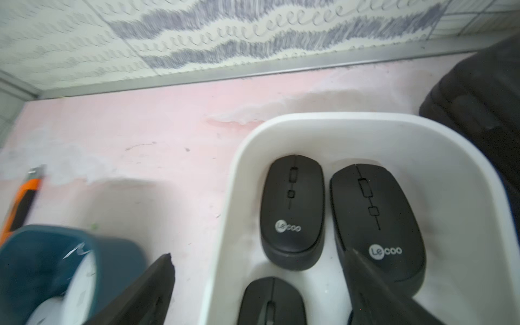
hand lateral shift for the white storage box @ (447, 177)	5.1in right
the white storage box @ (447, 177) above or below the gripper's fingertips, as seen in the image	Above
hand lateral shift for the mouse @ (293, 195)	1.2in right
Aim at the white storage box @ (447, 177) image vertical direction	Up
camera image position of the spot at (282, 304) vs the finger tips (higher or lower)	Lower
